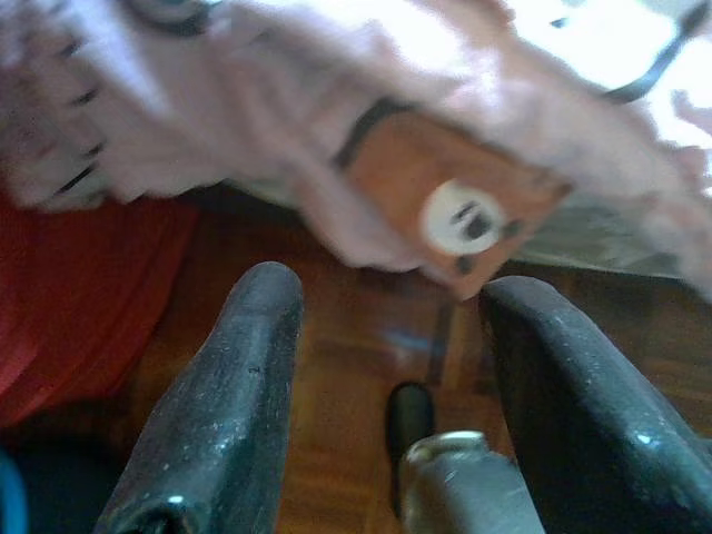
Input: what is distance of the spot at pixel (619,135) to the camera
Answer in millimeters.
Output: 241 mm
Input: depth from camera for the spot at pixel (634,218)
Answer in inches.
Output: 11.1 in
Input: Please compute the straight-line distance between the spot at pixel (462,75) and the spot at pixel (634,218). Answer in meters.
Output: 0.152 m
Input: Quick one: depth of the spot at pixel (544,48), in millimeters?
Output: 223 mm
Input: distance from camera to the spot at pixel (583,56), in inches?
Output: 8.9 in
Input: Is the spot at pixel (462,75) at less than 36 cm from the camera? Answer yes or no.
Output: Yes
